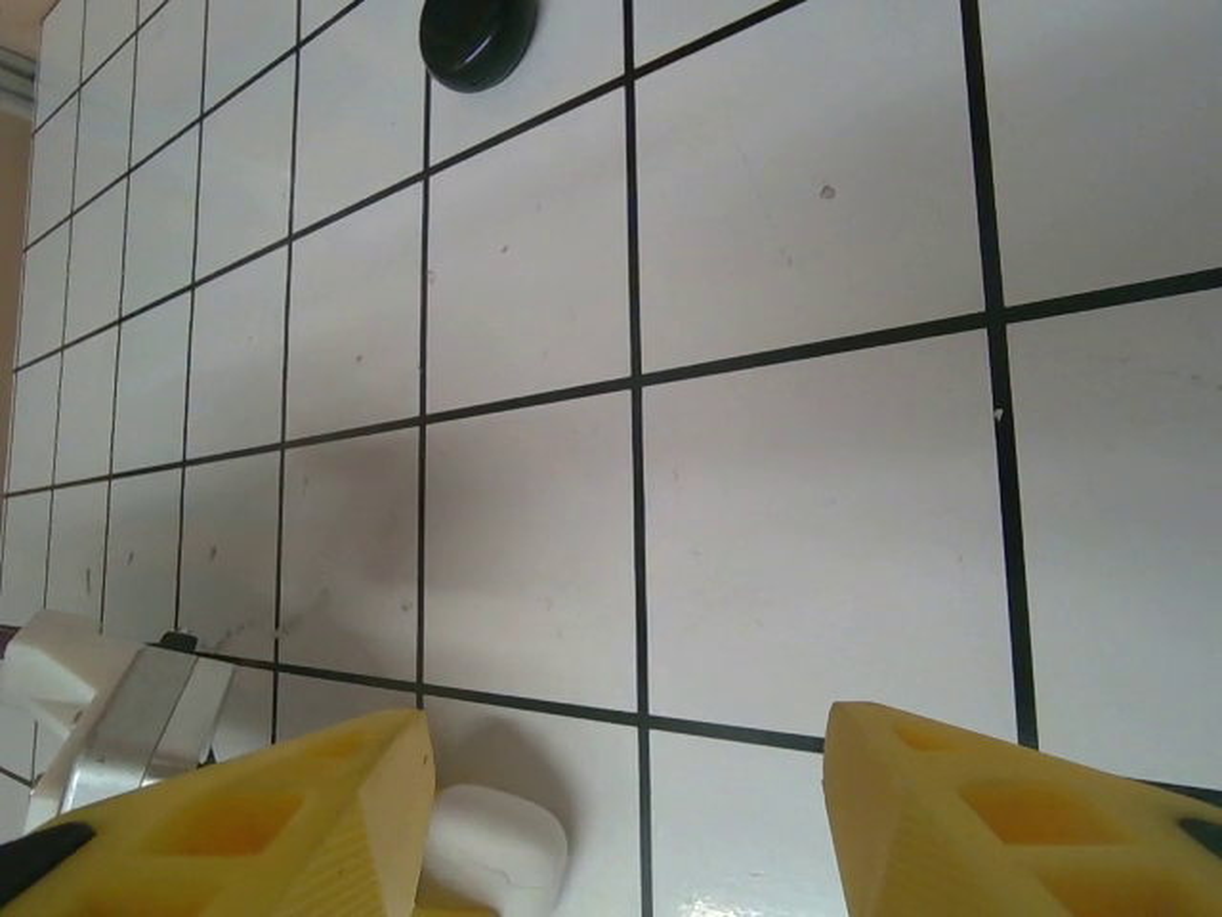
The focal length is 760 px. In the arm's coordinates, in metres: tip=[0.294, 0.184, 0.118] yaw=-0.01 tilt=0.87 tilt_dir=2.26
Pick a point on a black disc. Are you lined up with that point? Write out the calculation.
Black disc: pixel (478, 35)
Spot straight below the gripper: (901, 667)
Offset right in the picture ≈ -0.119 m
Offset up in the picture ≈ 0.211 m
Picture right, in the arm's axes = (cos(yaw), sin(yaw)) = (cos(-0.01), sin(-0.01)) = (1.000, -0.010)
Picture up, in the arm's axes = (-sin(yaw), cos(yaw)) = (0.010, 1.000)
Move = offset right × picture right + offset up × picture up = -0.119 × (1.000, -0.010) + 0.211 × (0.010, 1.000) = (-0.117, 0.212) m
Goal = tip + move = (0.294, 0.184) + (-0.117, 0.212) = (0.177, 0.396) m
Distance to move = √((-0.117)² + 0.212²) = 0.242 m
Lined up (within 0.02 m)? 0.242 ≥ 0.02, so no
